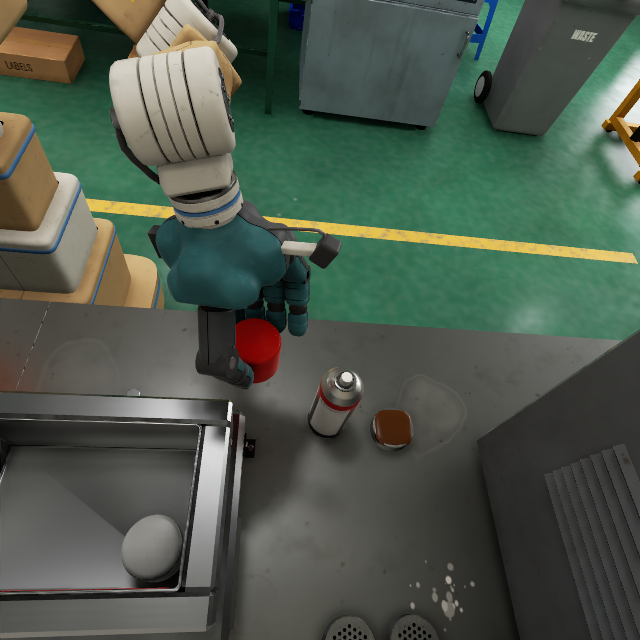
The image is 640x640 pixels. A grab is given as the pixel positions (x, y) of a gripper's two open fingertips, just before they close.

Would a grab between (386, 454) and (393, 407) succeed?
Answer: Yes

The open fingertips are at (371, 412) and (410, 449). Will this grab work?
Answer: Yes

